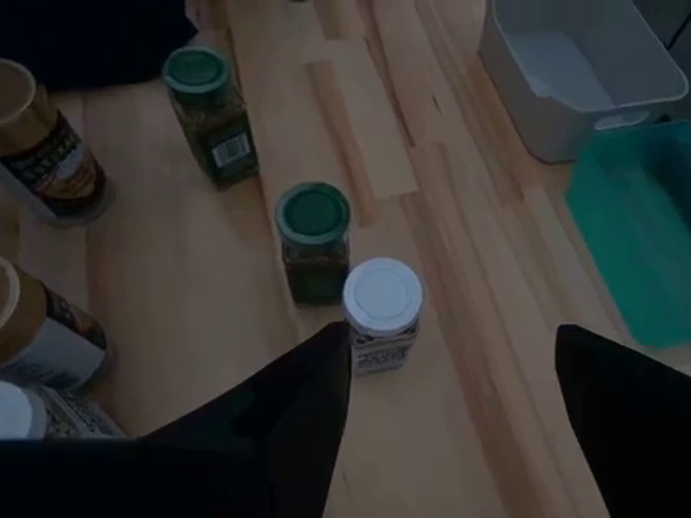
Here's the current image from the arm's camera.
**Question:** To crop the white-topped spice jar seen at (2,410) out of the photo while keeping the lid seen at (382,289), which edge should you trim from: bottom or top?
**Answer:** bottom

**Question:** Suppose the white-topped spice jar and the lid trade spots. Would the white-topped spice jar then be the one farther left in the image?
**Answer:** no

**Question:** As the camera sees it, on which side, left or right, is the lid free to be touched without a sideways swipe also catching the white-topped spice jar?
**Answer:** right

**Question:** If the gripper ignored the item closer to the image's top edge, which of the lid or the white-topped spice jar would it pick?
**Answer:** the white-topped spice jar

